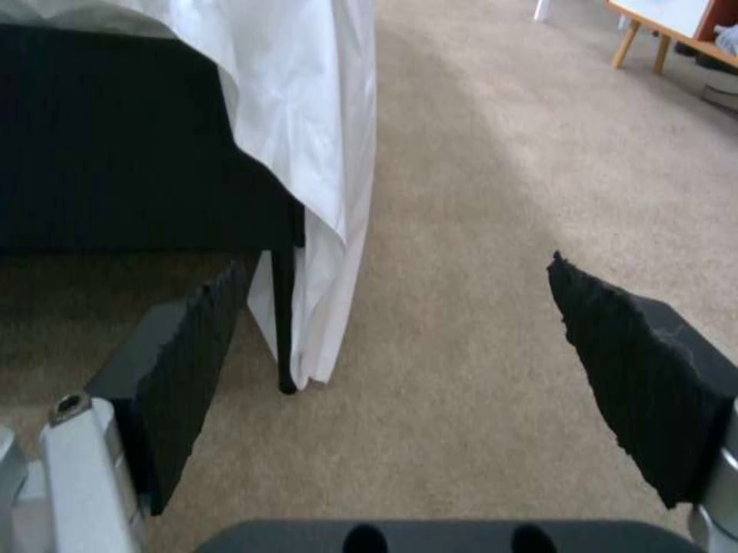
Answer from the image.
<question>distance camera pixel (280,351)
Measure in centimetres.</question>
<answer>In camera coordinates, pixel (280,351) has a depth of 47.0 centimetres.</answer>
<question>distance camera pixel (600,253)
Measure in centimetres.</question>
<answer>In camera coordinates, pixel (600,253) has a depth of 74.1 centimetres.</answer>
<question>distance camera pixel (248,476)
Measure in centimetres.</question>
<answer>In camera coordinates, pixel (248,476) has a depth of 42.9 centimetres.</answer>
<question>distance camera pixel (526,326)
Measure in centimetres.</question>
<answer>In camera coordinates, pixel (526,326) has a depth of 59.6 centimetres.</answer>
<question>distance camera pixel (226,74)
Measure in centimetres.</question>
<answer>In camera coordinates, pixel (226,74) has a depth of 24.7 centimetres.</answer>
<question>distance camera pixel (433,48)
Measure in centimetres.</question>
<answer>In camera coordinates, pixel (433,48) has a depth of 163.2 centimetres.</answer>
